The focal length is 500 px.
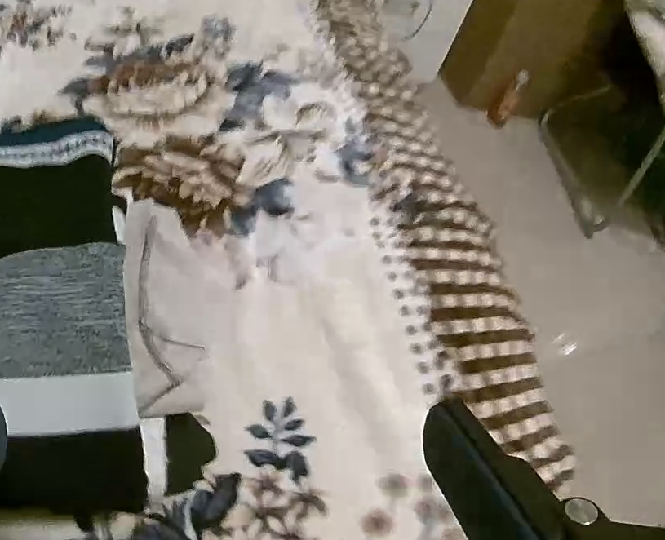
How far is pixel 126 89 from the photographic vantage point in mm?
545

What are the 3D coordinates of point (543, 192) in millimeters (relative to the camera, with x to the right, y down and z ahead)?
(703, -243, 1524)

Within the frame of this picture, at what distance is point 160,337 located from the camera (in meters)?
0.294

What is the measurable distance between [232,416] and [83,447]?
18.0 cm

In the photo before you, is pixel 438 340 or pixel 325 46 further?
pixel 325 46

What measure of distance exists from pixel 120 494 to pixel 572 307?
4.412 feet

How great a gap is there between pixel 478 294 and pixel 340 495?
270mm

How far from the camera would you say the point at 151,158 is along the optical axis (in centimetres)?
49.5

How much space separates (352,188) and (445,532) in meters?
0.369

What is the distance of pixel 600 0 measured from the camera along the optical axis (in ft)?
4.007

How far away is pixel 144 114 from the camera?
0.528 metres

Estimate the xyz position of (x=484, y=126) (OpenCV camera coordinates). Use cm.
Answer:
(53.6, -47.7, 160.6)

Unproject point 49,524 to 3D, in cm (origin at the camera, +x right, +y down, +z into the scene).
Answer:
(-19.9, 19.6, 29.2)

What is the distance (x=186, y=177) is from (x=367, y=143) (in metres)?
0.234

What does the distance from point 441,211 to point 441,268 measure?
87 mm

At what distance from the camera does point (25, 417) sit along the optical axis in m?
0.201

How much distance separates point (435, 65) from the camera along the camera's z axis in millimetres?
1444

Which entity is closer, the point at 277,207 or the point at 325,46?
the point at 277,207

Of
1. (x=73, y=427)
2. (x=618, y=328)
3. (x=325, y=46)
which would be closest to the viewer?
(x=73, y=427)

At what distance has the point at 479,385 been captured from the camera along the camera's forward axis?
1.545ft

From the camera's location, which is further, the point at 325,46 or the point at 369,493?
the point at 325,46

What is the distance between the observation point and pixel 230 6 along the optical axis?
2.327 ft

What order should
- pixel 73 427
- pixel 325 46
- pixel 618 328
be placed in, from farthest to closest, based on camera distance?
pixel 618 328 → pixel 325 46 → pixel 73 427
